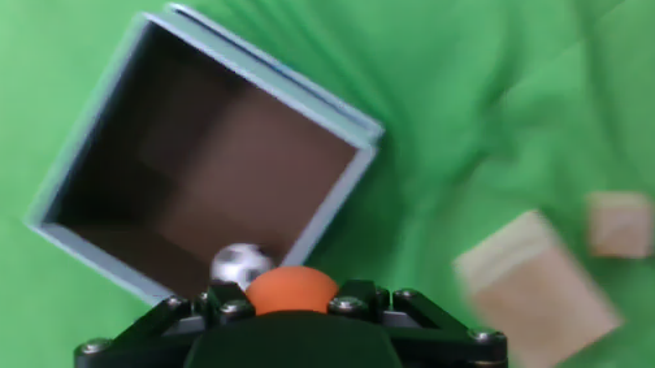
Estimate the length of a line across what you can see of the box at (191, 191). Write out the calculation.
Physical span ≈ 16.4 cm
Opposite edges: (131, 291), (273, 58)
Span in the image = √((273 - 131)² + (291 - 58)²) = 273 px
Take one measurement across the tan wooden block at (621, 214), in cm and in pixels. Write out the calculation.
Physical span ≈ 4.0 cm
Opposite edges: (621, 191), (621, 256)
Span in the image = 256 - 191 = 65 px
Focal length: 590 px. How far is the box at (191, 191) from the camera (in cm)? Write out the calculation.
Distance = focal length × physical span / span in the image = 590 × 16.4 / 273 = 35.4 cm
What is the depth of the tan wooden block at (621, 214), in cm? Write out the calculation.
Distance = focal length × physical span / span in the image = 590 × 4.0 / 65 = 36.3 cm
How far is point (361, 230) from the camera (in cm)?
38.4
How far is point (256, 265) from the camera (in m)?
0.38
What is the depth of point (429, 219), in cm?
37.6
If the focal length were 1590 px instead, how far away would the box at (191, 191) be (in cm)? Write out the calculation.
Distance = focal length × physical span / span in the image = 1590 × 16.4 / 273 = 95.5 cm
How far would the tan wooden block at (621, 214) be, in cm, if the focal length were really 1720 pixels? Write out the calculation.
Distance = focal length × physical span / span in the image = 1720 × 4.0 / 65 = 105.8 cm
